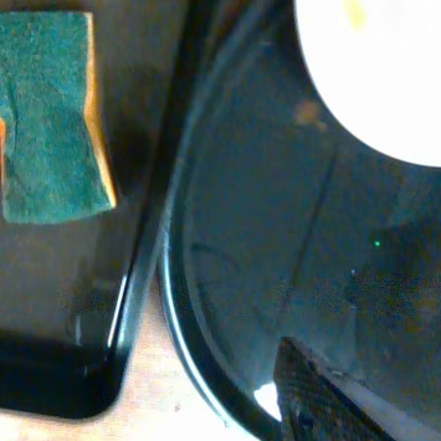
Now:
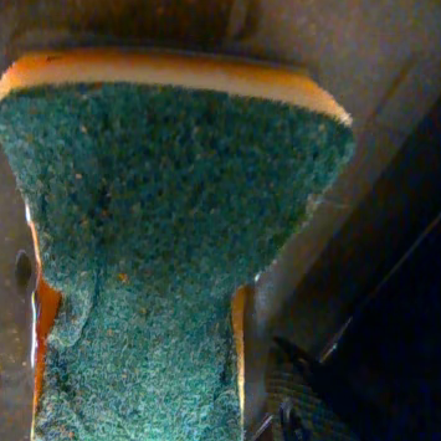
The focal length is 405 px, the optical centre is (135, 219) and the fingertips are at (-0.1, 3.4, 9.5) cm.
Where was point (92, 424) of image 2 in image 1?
[33, 189]
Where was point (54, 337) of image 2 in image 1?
[6, 149]
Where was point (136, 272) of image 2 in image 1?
[23, 86]
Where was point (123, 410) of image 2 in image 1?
[39, 172]
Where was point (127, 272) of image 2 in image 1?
[20, 88]
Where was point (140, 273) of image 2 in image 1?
[25, 87]
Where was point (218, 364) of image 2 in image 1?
[82, 147]
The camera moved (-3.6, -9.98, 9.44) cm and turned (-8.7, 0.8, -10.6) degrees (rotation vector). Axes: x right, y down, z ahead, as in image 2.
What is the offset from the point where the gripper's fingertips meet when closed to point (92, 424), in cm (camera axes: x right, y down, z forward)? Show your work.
Same point in image 1: (33, 189)
Lens distortion: small
Corrected for the turn = (33, 189) rotated by (8.7, -0.8, 10.6) degrees = (37, 107)
Shift in y = 107 − 424 = -317 px
Pixels from centre = 107 − 219 = -112 px
Depth = (focal length × move down − pixels from centre × move ahead) ÷ shift = (405 × (-9.98) − (-112) × 9.44) ÷ (-317) = (-4041.9 − (-1057.28)) ÷ (-317) = -2984.62 ÷ (-317) = 9.4 cm
Right of the camera = (x − centre x) × depth ÷ focal length = (92 − 135) × 9.4 ÷ 405 = -1.0 cm
Down from the camera = (y − centre y) × depth ÷ focal length = (424 − 219) × 9.4 ÷ 405 = 4.8 cm
From the fingertips = (right, down, depth) − fingertips = (-1.0, 4.8, 9.4) − (-0.1, 3.4, 9.5) = (-0.9, 1.4, -0.1) cm
Between the fingers? maybe
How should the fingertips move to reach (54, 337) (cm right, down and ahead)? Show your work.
Same point in image 1: (6, 149)
Lens distortion: small
Corrected for the turn = (6, 149) rotated by (8.7, -0.8, 10.6) degrees = (16, 59)
Shift in y = 59 − 337 = -278 px
Pixels from centre = 59 − 219 = -160 px
Depth = (focal length × move down − pixels from centre × move ahead) ÷ shift = (405 × (-9.98) − (-160) × 9.44) ÷ (-278) = (-4041.9 − (-1510.4)) ÷ (-278) = -2531.5 ÷ (-278) = 9.1 cm
Right of the camera = (x − centre x) × depth ÷ focal length = (54 − 135) × 9.1 ÷ 405 = -1.8 cm
Down from the camera = (y − centre y) × depth ÷ focal length = (337 − 219) × 9.1 ÷ 405 = 2.7 cm
From the fingertips = (right, down, depth) − fingertips = (-1.8, 2.7, 9.1) − (-0.1, 3.4, 9.5) = (-1.7, -0.7, -0.4) cm
Between the fingers? yes
